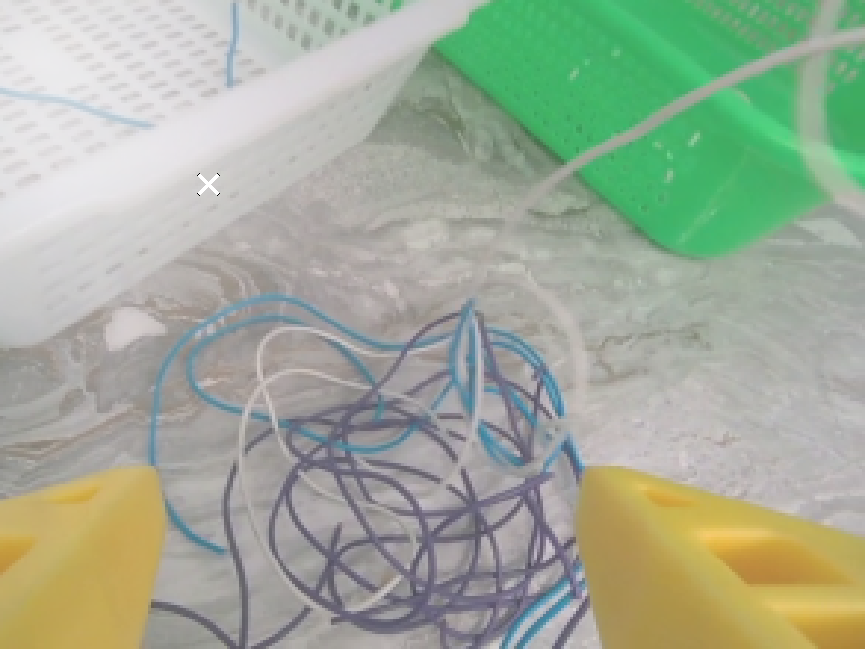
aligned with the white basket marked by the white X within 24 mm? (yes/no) no
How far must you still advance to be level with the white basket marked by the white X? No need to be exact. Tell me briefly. 130 mm from the fingertips.
